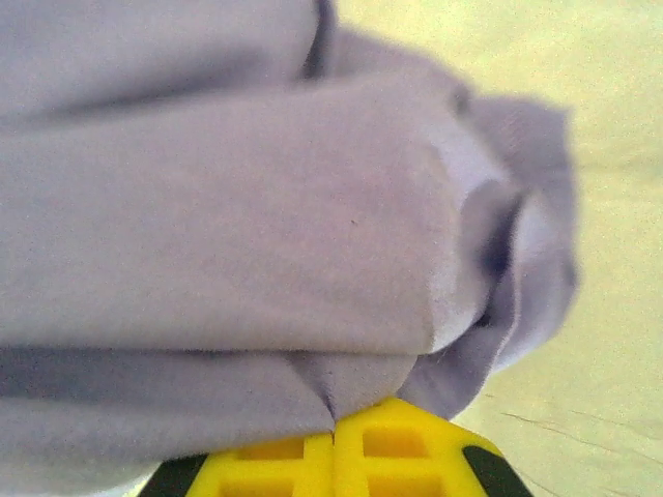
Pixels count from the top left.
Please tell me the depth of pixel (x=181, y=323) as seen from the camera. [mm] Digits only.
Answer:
68
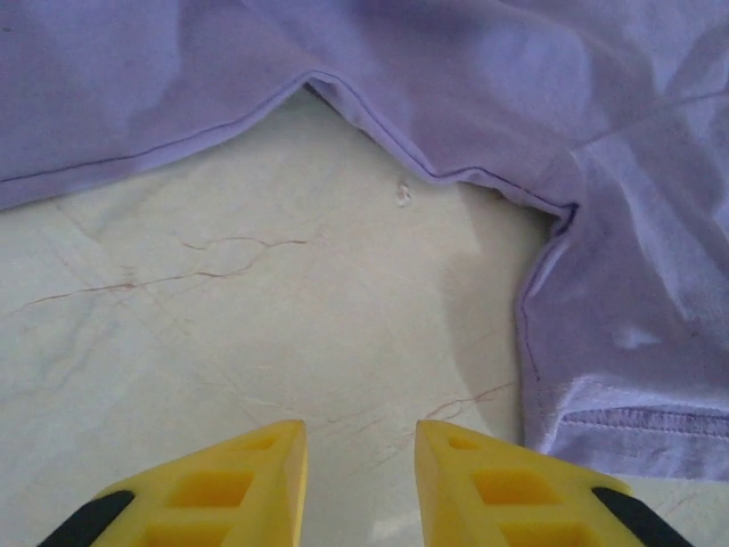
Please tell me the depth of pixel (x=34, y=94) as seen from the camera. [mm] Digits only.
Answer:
130
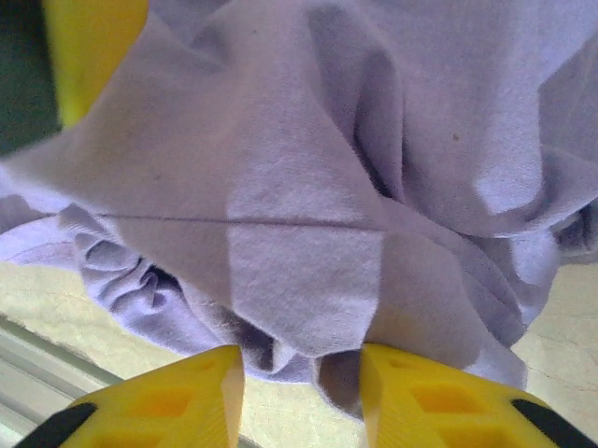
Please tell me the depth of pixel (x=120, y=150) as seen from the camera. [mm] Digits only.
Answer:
85
